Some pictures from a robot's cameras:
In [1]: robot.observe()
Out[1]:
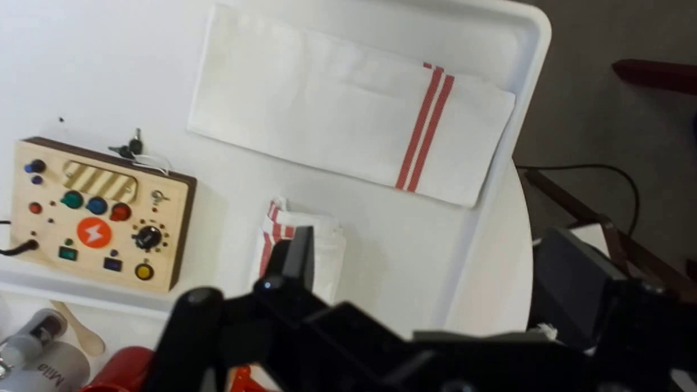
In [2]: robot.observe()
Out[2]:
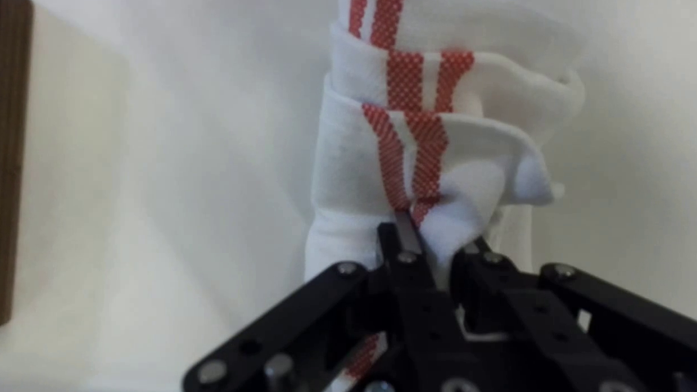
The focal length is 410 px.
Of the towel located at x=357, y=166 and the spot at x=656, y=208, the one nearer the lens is the towel located at x=357, y=166.
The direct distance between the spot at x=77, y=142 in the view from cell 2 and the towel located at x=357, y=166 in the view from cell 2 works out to 131 mm.
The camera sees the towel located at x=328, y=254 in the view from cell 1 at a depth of 487 mm.
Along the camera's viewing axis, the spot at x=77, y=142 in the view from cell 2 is 185 mm out.
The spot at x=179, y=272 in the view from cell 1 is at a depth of 532 mm.
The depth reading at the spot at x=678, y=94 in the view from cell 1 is 1274 mm.
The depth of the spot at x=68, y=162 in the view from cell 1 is 465 mm.
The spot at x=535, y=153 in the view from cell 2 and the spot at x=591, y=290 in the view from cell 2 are 45 mm apart.
